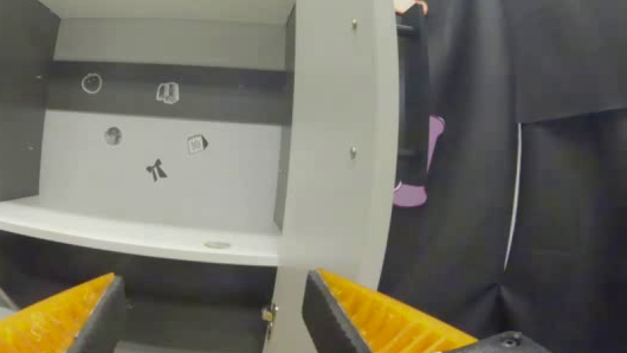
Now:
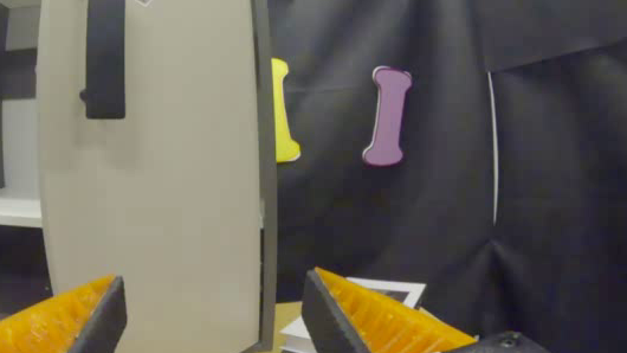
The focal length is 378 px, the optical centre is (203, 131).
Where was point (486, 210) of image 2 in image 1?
[499, 256]
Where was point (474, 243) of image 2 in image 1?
[482, 287]
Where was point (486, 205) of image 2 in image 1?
[499, 251]
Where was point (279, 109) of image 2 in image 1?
hidden
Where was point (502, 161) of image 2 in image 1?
[520, 210]
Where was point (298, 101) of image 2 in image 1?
hidden
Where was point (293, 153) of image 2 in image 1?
hidden
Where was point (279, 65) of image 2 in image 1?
hidden
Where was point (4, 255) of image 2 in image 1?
[29, 260]
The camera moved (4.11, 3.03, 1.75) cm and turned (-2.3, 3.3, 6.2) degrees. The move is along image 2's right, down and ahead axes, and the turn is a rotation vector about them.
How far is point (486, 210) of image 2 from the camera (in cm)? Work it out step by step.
In image 1: (499, 256)
Lens distortion: too large to triangulate
Depth by eye ~ 87.5 cm
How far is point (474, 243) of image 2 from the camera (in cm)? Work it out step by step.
In image 1: (482, 287)
Lens distortion: too large to triangulate
Depth by eye ~ 87.9 cm
